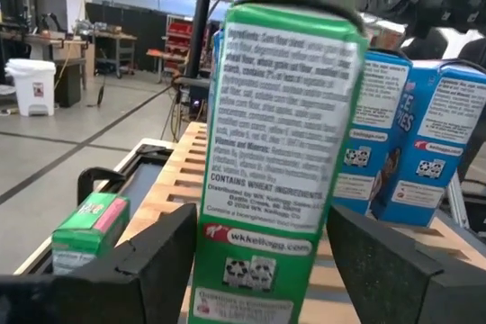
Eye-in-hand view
wrist-cam TCP alignment to the blue cereal box at (448,86): Right by 12.9 centimeters, then up by 3.9 centimeters
the blue cereal box at (448,86) ahead of fingertips along the tool axis: 10.1 centimeters
